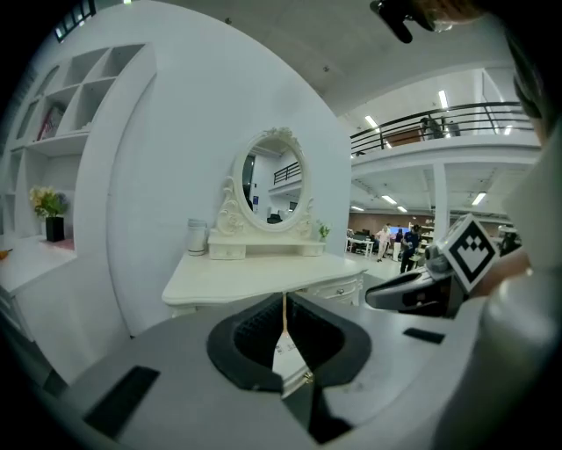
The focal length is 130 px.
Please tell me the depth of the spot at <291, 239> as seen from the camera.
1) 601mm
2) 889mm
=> 2
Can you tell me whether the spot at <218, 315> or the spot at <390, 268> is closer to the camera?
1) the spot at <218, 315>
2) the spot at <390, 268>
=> 1
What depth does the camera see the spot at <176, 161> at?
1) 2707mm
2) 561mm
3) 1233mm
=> 2
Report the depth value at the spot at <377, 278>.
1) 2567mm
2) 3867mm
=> 1
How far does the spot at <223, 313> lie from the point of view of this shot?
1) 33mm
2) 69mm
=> 2
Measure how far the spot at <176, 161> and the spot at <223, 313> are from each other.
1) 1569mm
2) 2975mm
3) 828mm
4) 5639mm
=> 3
